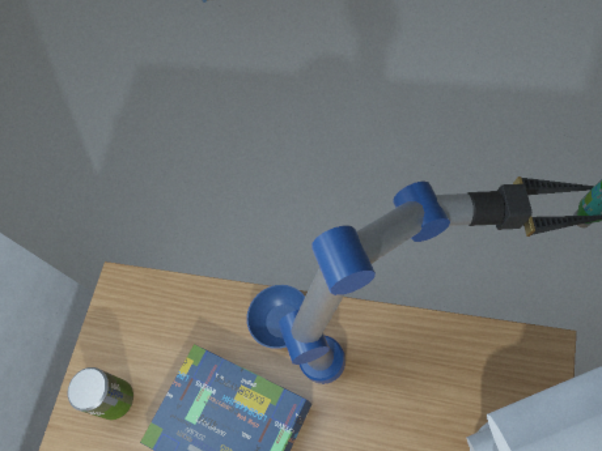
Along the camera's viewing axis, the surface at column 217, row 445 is 114.8 centimeters out.
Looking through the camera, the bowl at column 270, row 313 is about 127.2 centimeters away.
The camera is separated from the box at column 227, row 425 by 115.7 centimeters.
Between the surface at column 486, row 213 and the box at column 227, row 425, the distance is 55.7 centimeters.
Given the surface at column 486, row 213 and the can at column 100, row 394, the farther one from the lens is the can at column 100, row 394.
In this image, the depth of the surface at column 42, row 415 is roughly 161.9 centimeters.
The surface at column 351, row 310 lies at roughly 124.6 centimeters from the camera.
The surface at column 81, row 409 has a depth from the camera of 116.2 centimeters.
